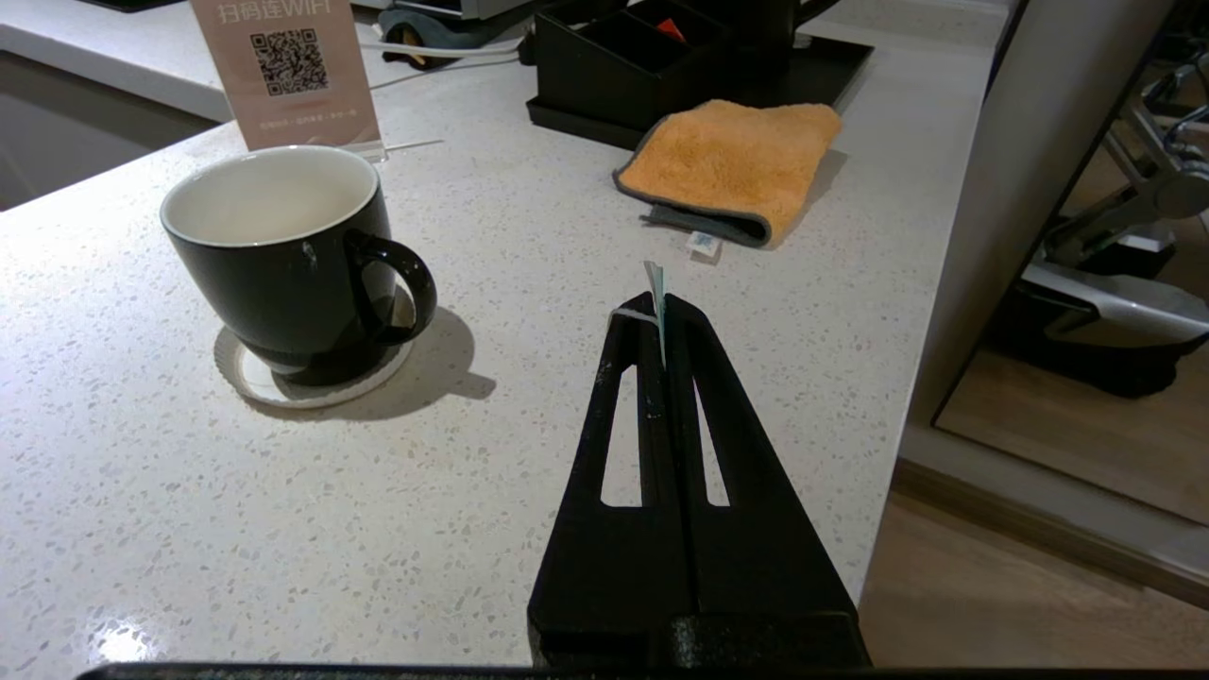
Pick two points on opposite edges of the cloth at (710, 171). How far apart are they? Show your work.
Actual size ≈ 14.4 cm
Edge pixels: (622, 168), (813, 176)
Size in pixels = √((813 − 622)² + (176 − 168)²) = 191 px
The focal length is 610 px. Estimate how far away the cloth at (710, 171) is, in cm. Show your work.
Depth = focal length × actual size / size in pixels = 610 × 14.4 / 191 = 46.0 cm
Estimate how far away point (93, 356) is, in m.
0.331
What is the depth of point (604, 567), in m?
0.074
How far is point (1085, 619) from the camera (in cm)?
106.5
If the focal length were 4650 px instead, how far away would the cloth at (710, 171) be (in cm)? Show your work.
Depth = focal length × actual size / size in pixels = 4650 × 14.4 / 191 = 350.6 cm
